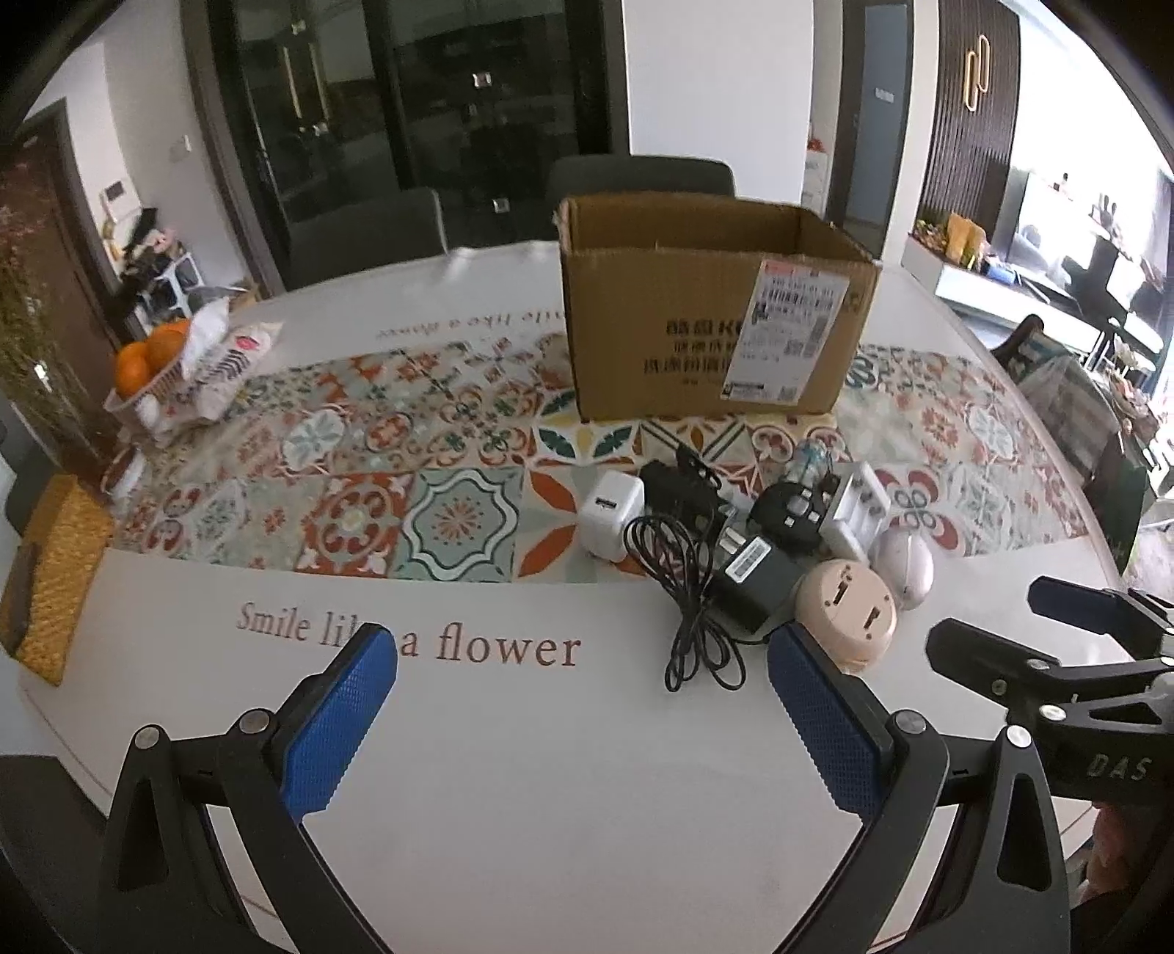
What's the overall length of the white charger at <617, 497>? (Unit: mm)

55

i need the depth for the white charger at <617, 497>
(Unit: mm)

273

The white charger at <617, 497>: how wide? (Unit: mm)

31

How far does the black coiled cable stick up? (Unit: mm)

33

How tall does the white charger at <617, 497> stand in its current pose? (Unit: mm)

46

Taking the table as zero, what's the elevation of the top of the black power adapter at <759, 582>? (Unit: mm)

34

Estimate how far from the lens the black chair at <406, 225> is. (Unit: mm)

669

